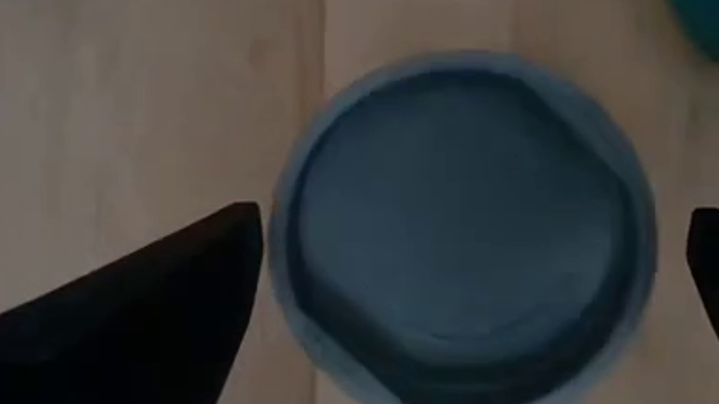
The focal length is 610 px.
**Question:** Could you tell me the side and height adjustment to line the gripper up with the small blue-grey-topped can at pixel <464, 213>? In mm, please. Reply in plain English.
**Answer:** You'd go 5 mm left and 5 mm up.

